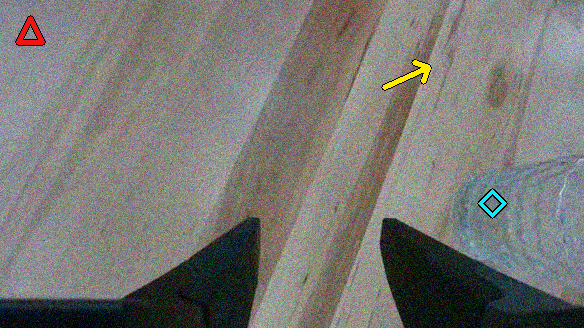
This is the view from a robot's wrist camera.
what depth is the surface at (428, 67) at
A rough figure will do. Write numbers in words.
Twenty-three centimetres
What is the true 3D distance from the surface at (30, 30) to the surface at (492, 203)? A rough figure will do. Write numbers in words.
Twenty-five centimetres
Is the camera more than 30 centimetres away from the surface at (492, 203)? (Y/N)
N
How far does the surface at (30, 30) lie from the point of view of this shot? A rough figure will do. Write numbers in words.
Fifteen centimetres
